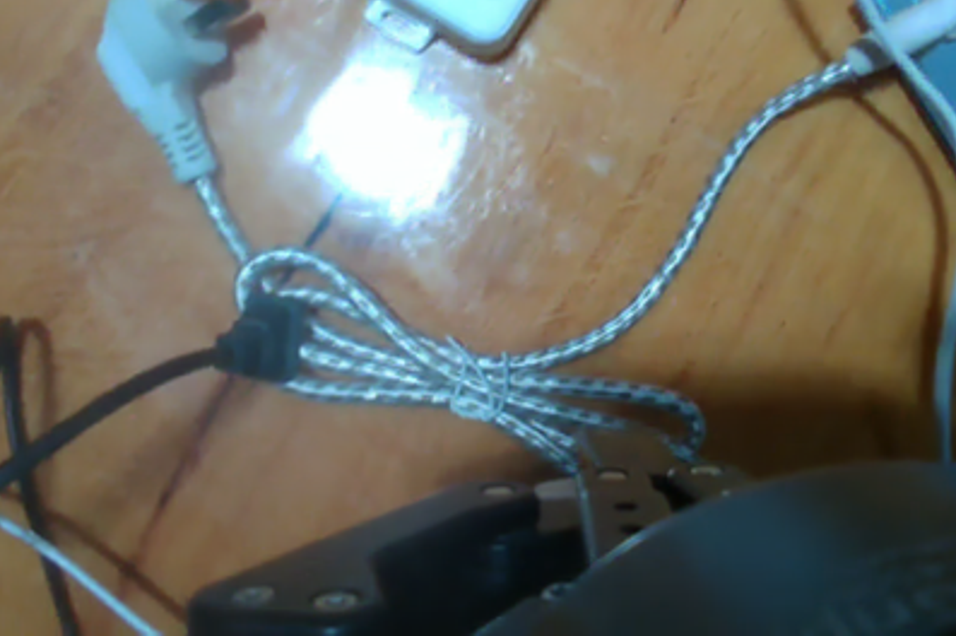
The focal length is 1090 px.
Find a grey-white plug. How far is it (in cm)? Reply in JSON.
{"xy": [164, 22], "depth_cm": 33.6}
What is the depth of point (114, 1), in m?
0.34
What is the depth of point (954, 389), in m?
0.36
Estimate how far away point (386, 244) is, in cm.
36.6
